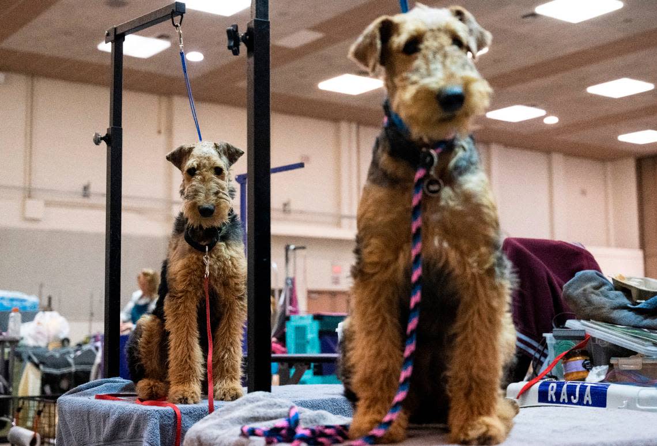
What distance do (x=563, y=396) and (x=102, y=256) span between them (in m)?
11.4

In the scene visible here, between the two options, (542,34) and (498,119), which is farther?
(498,119)

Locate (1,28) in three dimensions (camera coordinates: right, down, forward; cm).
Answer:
(-441, -262, 1005)

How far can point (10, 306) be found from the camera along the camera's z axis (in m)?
8.41

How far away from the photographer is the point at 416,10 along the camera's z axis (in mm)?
1449

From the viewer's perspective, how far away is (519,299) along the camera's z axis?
3.12 metres

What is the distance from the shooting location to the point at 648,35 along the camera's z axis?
1048cm

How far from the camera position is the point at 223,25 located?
9961mm

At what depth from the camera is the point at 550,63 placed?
11.7 metres

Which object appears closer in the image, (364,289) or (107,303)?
(364,289)

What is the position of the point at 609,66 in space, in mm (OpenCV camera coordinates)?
(4432, -2468, 11758)

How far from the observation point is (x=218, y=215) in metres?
2.52

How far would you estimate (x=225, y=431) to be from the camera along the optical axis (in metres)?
1.62

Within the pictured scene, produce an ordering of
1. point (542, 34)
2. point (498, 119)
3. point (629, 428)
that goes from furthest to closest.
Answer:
point (498, 119), point (542, 34), point (629, 428)

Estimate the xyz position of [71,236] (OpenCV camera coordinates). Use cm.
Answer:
(-431, 23, 1249)

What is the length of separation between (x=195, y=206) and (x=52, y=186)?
10762mm

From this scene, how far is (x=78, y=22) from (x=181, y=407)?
28.5 feet

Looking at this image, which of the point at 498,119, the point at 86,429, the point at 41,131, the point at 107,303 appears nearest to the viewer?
the point at 86,429

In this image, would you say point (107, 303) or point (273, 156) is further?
point (273, 156)

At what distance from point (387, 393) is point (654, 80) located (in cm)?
1258

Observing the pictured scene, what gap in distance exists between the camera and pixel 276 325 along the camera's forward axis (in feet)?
27.5

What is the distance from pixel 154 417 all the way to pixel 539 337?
5.56 feet

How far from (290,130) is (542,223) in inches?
268
